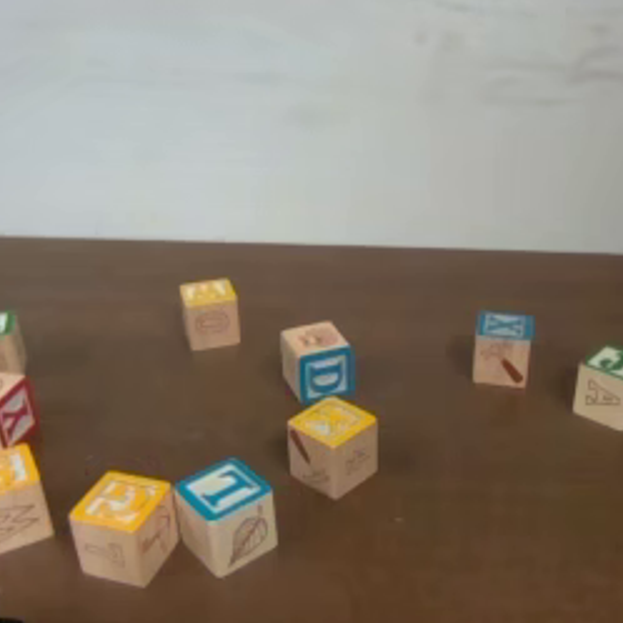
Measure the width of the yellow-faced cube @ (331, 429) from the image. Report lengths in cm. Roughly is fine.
About 4 centimeters

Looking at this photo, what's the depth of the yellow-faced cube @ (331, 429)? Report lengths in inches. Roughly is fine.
About 15 inches

